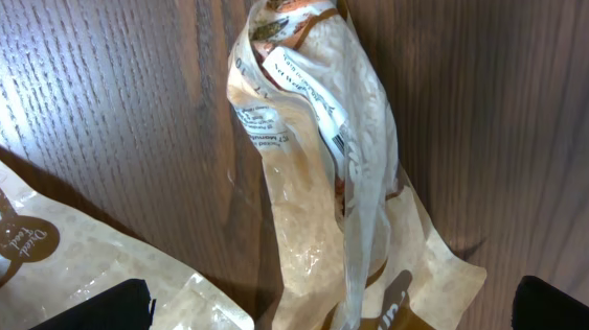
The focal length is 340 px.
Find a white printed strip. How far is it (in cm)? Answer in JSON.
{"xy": [291, 76], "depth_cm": 10.2}
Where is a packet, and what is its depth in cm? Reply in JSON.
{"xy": [53, 257], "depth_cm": 15.6}
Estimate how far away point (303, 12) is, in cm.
11.0
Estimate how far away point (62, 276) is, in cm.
16.1
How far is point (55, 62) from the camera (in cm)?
13.7
